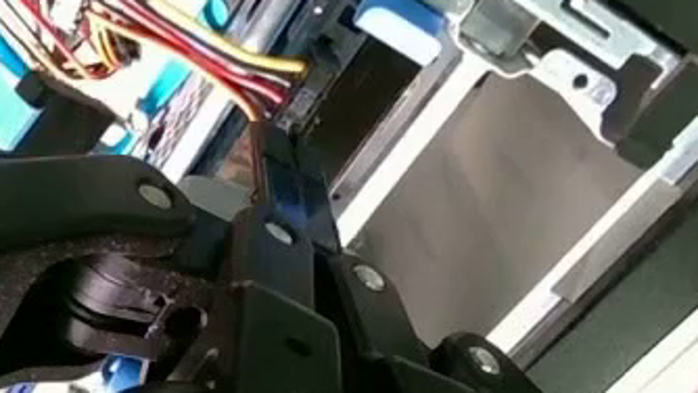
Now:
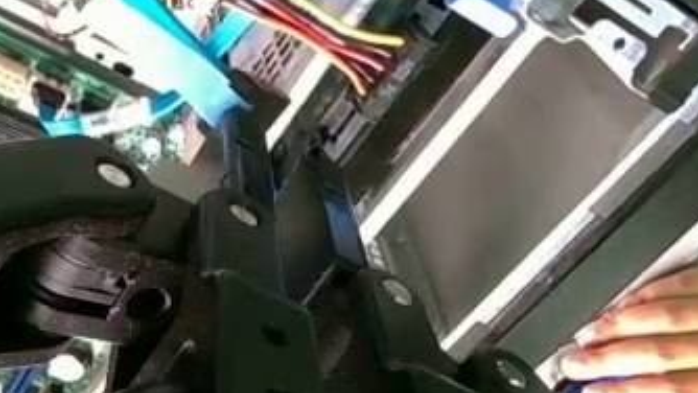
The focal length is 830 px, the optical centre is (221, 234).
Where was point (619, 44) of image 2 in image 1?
[580, 82]
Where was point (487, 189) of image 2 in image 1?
[465, 270]
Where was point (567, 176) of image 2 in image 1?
[545, 255]
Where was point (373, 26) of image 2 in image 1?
[275, 52]
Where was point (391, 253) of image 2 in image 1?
hidden
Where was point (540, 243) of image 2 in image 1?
[492, 329]
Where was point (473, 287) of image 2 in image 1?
hidden
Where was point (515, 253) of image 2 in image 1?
hidden
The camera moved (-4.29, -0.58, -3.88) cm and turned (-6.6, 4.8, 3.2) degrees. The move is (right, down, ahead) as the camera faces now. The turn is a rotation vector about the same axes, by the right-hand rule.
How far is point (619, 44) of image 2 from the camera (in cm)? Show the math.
In image 1: (580, 82)
Lens distortion: small
With the camera's turn undone = (580, 82) rotated by (6.6, -4.8, -3.2) degrees = (498, -31)
Shift in x = 498 - 619 = -121 px
Pixels from centre = 498 - 221 = 277 px
Depth = (focal length · move right - pixels from centre · move ahead) / shift = (830 · (-4.29) - 277 · (-3.88)) / (-121) = (-3560.7 - (-1074.76)) / (-121) = -2485.94 / (-121) = 20.5 cm
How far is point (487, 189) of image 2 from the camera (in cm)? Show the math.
In image 1: (465, 270)
Lens distortion: small
With the camera's turn undone = (465, 270) rotated by (6.6, -4.8, -3.2) degrees = (391, 163)
Shift in x = 391 - 487 = -96 px
Pixels from centre = 391 - 221 = 170 px
Depth = (focal length · move right - pixels from centre · move ahead) / shift = (830 · (-4.29) - 170 · (-3.88)) / (-96) = (-3560.7 - (-659.6)) / (-96) = -2901.1 / (-96) = 30.2 cm
